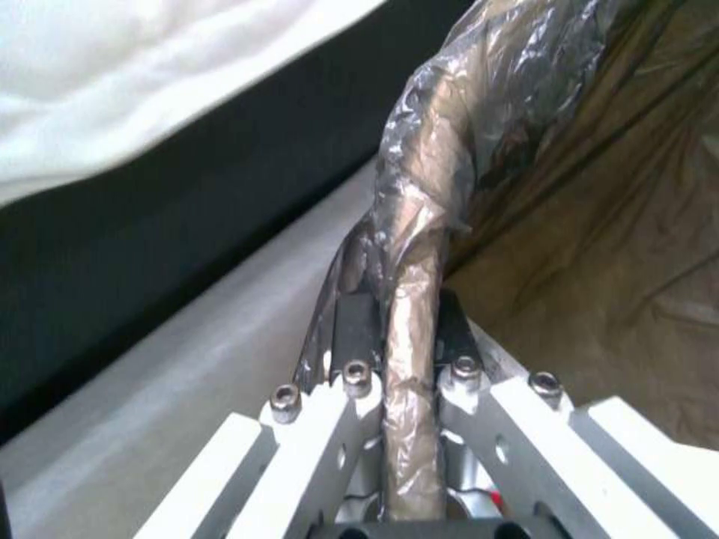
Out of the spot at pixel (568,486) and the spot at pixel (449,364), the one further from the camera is the spot at pixel (449,364).
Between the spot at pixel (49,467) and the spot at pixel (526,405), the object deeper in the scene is the spot at pixel (49,467).
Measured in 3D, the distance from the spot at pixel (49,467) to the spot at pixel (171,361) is 0.091 m.
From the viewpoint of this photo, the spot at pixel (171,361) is 0.299 m away.
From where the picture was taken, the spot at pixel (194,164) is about 0.245 m away.
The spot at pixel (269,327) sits 0.321 m from the camera.
